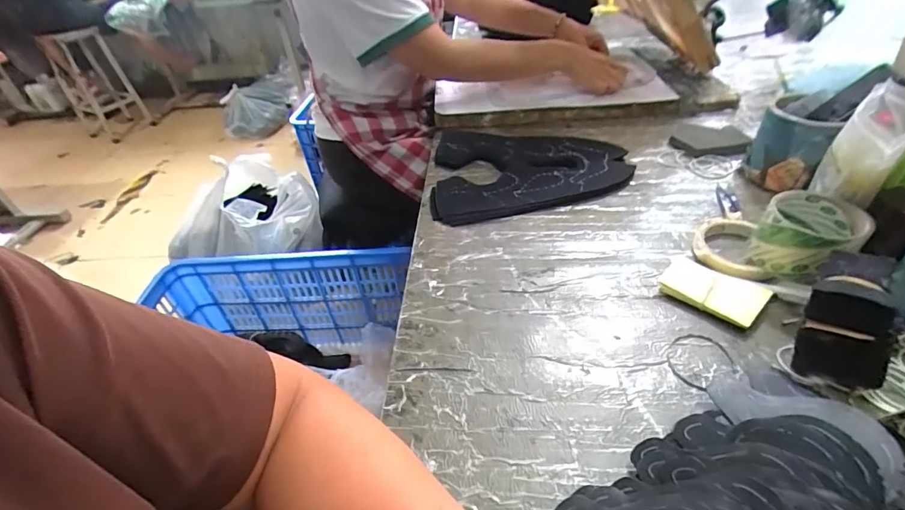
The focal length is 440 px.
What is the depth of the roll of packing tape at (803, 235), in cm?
46.9
